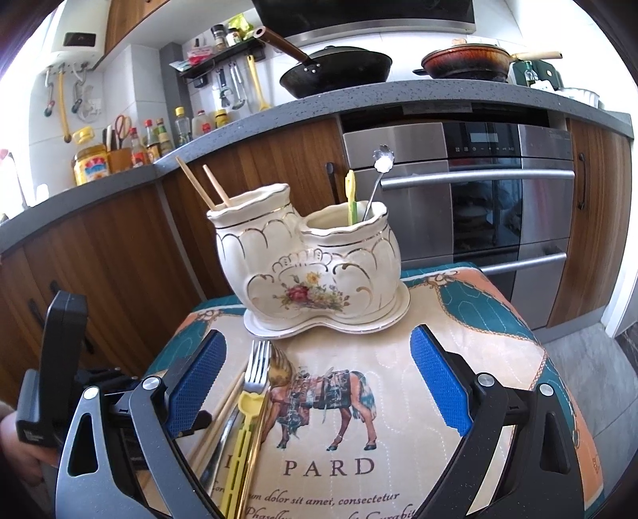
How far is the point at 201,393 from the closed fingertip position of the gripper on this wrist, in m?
0.070

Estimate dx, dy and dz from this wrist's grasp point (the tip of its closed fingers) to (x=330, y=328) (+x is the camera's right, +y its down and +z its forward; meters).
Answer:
(0.011, 0.033, 0.129)

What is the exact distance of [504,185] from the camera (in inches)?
15.71

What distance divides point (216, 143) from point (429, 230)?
0.484m

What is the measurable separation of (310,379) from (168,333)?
0.487 meters

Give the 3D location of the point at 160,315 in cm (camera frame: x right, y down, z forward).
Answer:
(-38.7, 12.8, 50.1)

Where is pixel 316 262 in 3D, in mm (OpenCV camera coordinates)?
(-2, -1, 203)

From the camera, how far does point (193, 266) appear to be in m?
0.628

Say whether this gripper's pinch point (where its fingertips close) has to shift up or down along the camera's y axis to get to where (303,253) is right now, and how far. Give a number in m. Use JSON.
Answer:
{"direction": "up", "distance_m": 0.045}

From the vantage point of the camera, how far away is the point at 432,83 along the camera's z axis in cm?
32.1

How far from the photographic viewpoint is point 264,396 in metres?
0.190

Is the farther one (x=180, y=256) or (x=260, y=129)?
(x=180, y=256)

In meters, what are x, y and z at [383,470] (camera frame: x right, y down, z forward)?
(0.042, 0.133, 0.113)

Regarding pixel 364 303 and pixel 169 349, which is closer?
pixel 364 303

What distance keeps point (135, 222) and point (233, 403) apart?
19.39 inches

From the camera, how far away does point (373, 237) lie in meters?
0.193

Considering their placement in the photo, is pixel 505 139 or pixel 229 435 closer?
pixel 229 435

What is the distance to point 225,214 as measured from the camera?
7.53 inches

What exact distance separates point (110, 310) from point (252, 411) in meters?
0.418

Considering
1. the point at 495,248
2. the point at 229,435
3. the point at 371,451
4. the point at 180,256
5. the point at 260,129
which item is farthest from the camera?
the point at 180,256

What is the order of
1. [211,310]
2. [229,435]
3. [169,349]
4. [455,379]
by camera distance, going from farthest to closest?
[211,310] > [169,349] > [229,435] > [455,379]

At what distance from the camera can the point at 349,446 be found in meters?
0.136

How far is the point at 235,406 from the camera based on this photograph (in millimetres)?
187

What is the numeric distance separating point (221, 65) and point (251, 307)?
3.708 feet

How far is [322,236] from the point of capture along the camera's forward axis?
7.49 inches

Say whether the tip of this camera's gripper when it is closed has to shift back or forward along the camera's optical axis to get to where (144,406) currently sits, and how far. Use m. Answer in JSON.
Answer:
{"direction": "back", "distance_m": 0.077}

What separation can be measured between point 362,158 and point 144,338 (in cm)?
60.8
